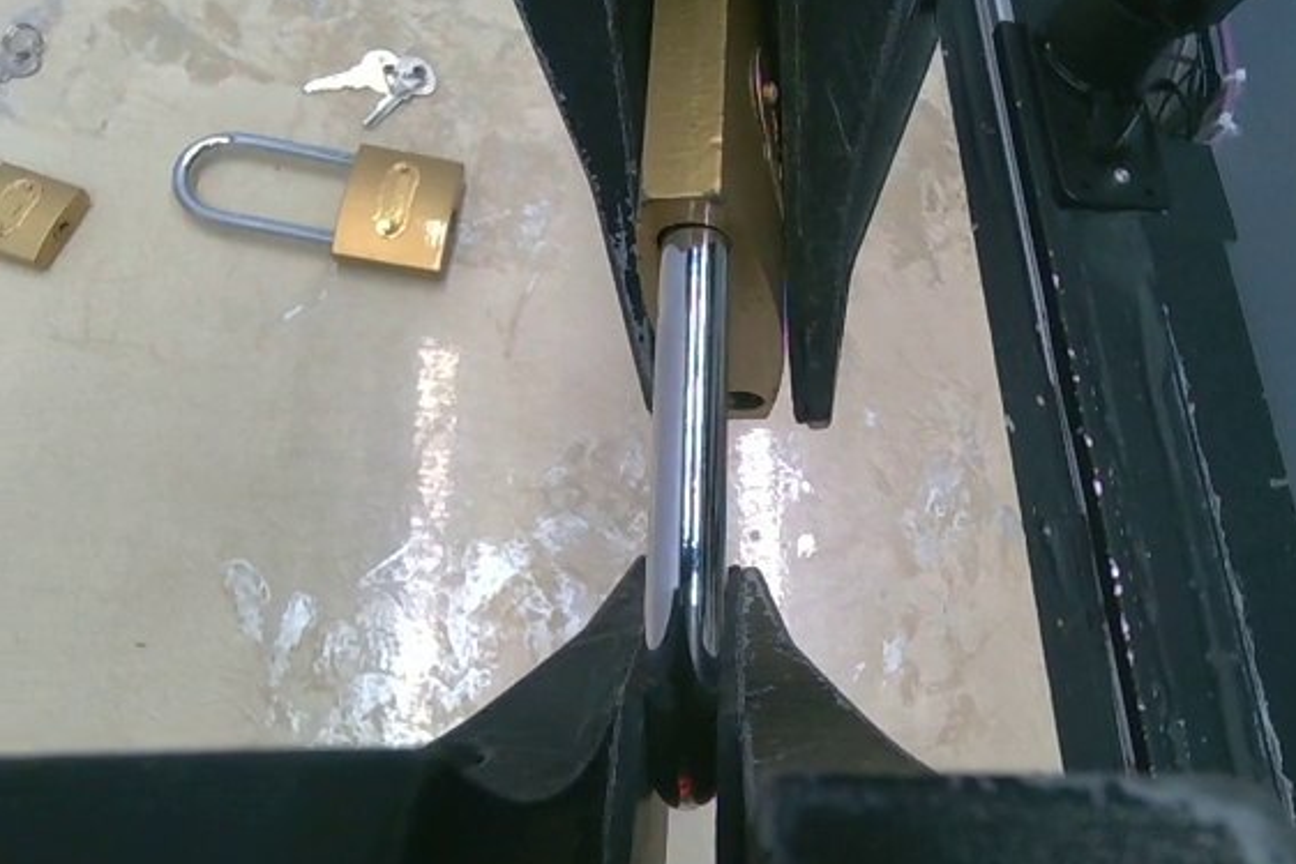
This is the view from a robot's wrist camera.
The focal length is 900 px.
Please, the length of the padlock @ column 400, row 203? It measures roughly 11.8 cm.
